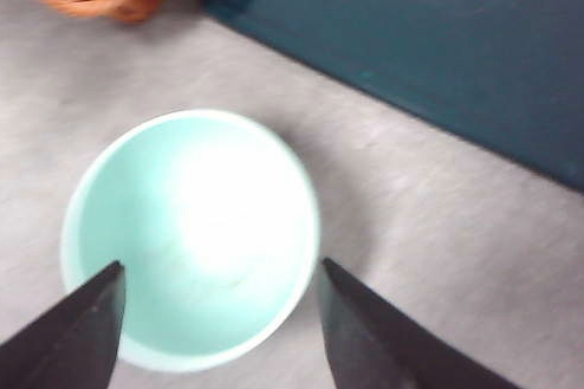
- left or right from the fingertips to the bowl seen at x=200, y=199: left
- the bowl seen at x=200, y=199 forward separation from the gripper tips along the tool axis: 17.4 centimetres
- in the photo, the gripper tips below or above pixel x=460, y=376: above
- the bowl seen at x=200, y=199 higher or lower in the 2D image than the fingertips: higher
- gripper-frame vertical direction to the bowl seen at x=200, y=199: down
